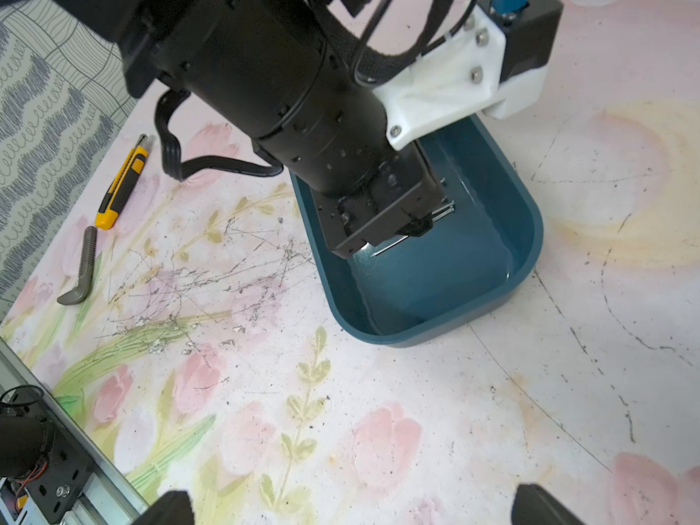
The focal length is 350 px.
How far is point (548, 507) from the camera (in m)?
0.081
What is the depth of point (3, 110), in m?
0.536
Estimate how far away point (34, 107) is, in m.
0.563
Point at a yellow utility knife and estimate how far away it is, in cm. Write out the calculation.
Location: (113, 202)
Endpoints: (100, 228), (147, 137)
Apparent size = √((147 − 100)² + (228 − 137)²) = 102 px
Real size ≈ 15.7 cm
Depth = focal length × real size ÷ apparent size = 350 × 15.7 ÷ 102 = 53.9 cm
